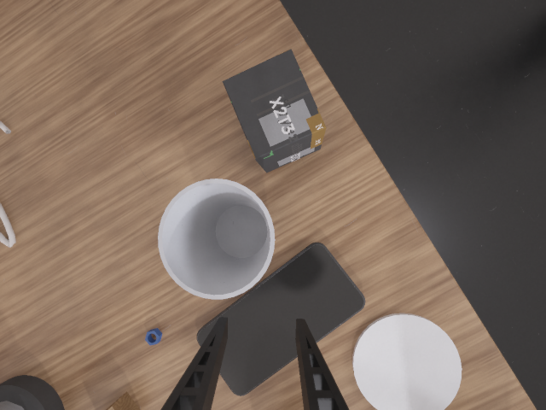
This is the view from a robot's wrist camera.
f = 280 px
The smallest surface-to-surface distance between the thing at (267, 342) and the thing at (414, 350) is 0.7 inches.
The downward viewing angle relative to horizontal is 84°.
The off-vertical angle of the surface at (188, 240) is 9°.
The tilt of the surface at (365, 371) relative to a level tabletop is 0°.
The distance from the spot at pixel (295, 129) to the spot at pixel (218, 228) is 4.8 inches.
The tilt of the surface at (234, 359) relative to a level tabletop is 0°.
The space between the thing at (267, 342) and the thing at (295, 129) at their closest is 3.1 inches.
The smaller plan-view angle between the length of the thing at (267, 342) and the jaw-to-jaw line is 39°.
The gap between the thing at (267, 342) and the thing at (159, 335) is 1.5 inches.
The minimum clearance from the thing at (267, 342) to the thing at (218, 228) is 0.8 inches.
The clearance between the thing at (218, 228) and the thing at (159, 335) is 3.8 inches.
